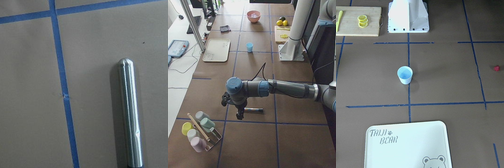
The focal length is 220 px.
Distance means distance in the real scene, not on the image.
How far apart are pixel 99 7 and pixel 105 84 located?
0.121 metres

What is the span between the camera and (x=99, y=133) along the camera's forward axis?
0.365m

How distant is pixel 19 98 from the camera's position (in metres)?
0.341

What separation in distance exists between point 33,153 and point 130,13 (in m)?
0.274

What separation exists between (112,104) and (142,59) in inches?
3.42

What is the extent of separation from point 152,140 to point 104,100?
0.105 meters

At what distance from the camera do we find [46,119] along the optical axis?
1.151 ft

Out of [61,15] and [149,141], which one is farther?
[149,141]

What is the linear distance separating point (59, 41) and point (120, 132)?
179 millimetres

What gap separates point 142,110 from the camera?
1.210 feet

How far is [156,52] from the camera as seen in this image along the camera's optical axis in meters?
0.359

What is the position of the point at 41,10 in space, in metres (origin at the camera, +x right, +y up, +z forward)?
(-0.065, 0.113, 0.328)

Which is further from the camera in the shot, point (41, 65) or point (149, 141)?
point (149, 141)

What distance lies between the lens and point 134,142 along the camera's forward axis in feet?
1.167

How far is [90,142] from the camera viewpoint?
14.35 inches

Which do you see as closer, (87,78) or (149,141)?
(87,78)

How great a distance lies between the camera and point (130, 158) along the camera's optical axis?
36.0 cm

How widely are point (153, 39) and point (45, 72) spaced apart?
17.9 cm

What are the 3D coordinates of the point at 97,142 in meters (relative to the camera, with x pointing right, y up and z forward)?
(0.022, -0.095, 0.366)

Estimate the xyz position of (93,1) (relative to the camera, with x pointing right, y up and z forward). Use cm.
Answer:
(1.5, 12.8, 33.6)

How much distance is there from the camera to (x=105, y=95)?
0.358m
